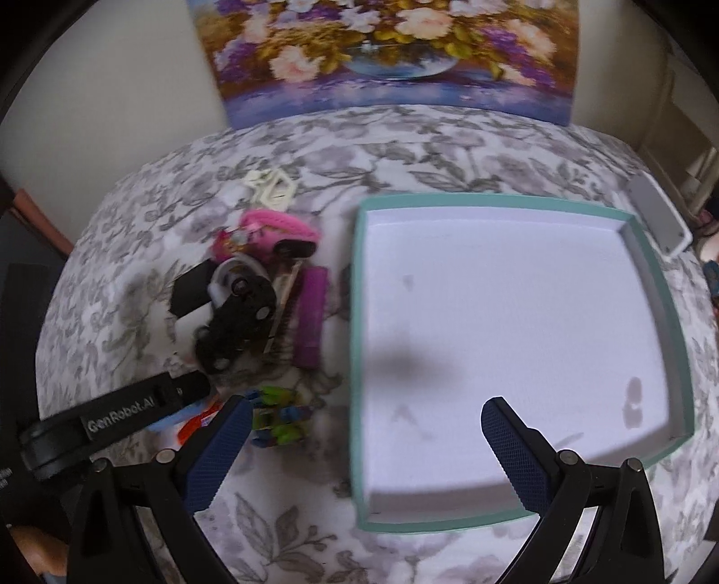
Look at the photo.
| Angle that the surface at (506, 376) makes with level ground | 0 degrees |
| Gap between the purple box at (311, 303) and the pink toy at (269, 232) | 1 cm |
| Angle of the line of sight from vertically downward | 30 degrees |
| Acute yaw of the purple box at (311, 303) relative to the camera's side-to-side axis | 88 degrees |
